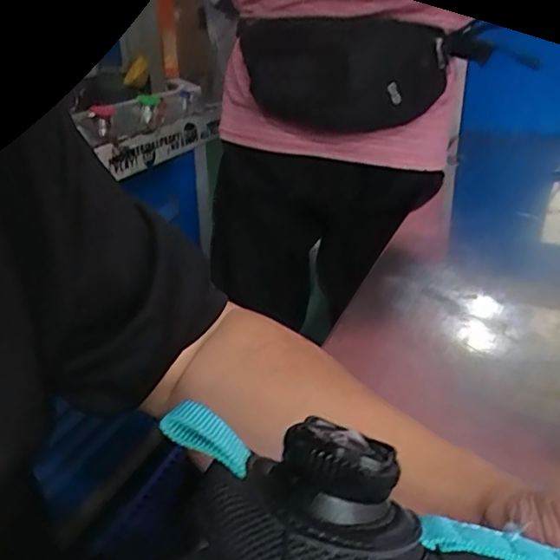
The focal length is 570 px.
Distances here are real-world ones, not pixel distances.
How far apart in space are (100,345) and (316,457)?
0.179 meters

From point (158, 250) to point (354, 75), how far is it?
471 mm

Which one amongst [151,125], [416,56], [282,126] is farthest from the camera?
[151,125]

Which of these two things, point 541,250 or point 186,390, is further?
point 541,250

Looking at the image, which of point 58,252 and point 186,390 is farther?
point 186,390

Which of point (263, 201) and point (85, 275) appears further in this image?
point (263, 201)

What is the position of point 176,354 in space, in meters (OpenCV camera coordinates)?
(-0.058, 0.042, 0.316)

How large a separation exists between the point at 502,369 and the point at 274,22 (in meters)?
1.036

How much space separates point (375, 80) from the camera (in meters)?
0.669

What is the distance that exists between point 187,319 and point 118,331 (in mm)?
47

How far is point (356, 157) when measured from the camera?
0.786 metres

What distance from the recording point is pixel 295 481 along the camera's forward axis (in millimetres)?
130

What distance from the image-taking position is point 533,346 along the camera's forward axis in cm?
111.6

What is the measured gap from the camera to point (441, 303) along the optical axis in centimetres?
105.4

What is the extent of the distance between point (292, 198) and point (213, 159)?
450mm

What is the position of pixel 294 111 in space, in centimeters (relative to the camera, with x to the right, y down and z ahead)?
(1.8, -21.6, 72.4)

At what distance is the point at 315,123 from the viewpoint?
726mm

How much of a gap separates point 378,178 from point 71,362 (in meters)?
0.613

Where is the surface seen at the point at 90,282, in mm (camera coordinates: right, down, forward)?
(-88, 1, 264)

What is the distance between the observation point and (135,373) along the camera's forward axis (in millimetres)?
308

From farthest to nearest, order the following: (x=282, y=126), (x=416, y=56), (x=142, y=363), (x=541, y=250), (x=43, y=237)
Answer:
(x=541, y=250), (x=282, y=126), (x=416, y=56), (x=142, y=363), (x=43, y=237)

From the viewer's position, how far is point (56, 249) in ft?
0.819

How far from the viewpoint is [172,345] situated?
0.311 meters
